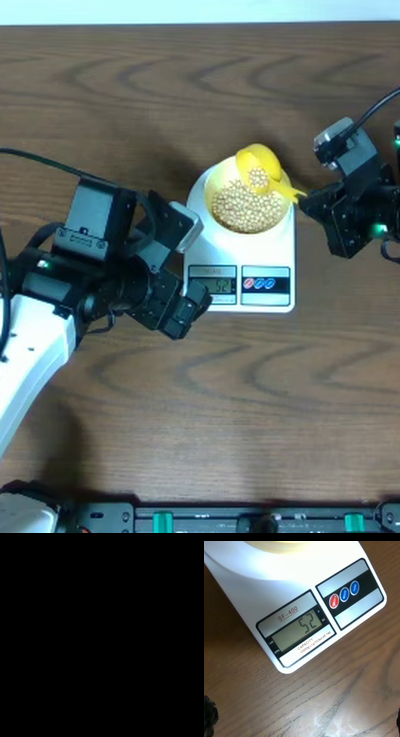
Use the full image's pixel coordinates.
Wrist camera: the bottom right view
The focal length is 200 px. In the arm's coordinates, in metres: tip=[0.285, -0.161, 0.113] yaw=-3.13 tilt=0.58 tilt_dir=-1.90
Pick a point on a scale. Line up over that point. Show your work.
Scale: pixel (230, 575)
Going straight down, the gripper lands at: (284, 682)
Error right in the image ≈ -0.055 m
Error up in the image ≈ 0.101 m
Image right, in the arm's axes = (cos(yaw), sin(yaw)) = (cos(-3.13), sin(-3.13)) = (-1.000, -0.012)
Image up, in the arm's axes = (-sin(yaw), cos(yaw)) = (0.012, -1.000)
Move = error right × image right + error up × image up = -0.055 × (-1.000, -0.012) + 0.101 × (0.012, -1.000) = (0.056, -0.100) m
Goal = tip + move = (0.285, -0.161) + (0.056, -0.100) = (0.341, -0.261) m
Length of the move = √(0.056² + (-0.100)²) = 0.115 m
Lined up to begin with (within 0.02 m)? 0.115 ≥ 0.02, so no
